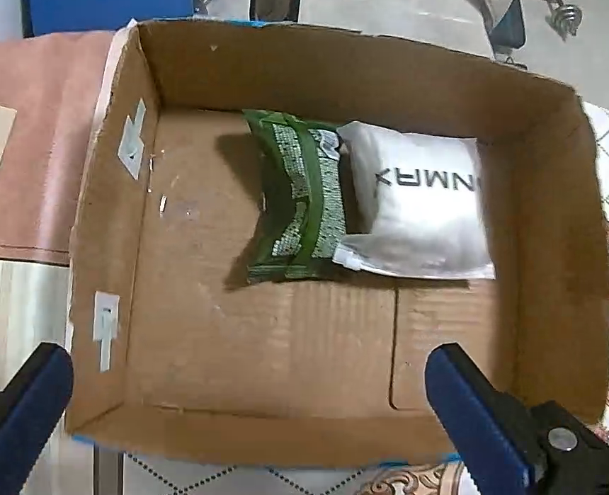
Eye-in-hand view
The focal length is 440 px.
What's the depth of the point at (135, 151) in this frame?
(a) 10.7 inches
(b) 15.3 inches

a

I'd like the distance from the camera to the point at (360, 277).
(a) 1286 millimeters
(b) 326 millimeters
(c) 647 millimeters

b

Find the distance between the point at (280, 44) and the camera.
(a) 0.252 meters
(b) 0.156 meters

a

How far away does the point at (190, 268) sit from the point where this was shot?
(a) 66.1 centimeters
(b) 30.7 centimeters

b

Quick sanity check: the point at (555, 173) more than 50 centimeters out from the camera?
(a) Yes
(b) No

b

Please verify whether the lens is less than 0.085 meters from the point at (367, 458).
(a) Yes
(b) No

b

